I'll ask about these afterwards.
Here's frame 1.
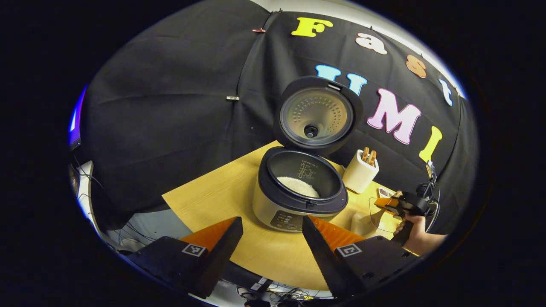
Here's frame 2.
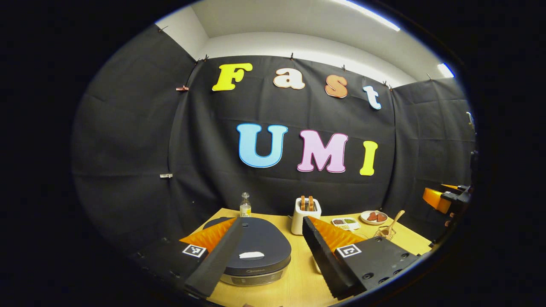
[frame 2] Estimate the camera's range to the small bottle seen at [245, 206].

Close to 667 millimetres.

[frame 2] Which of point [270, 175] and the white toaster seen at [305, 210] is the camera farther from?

My answer is point [270, 175].

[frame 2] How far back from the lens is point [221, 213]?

Somewhere near 742 millimetres.

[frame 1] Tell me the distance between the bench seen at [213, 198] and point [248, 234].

Approximately 159 millimetres.

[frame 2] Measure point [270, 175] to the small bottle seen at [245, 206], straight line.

roughly 310 millimetres

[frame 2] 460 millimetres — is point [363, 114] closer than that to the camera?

No.

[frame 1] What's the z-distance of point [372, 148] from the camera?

Somewhere near 730 millimetres.

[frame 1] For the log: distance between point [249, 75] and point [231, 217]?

Roughly 994 millimetres in a straight line.

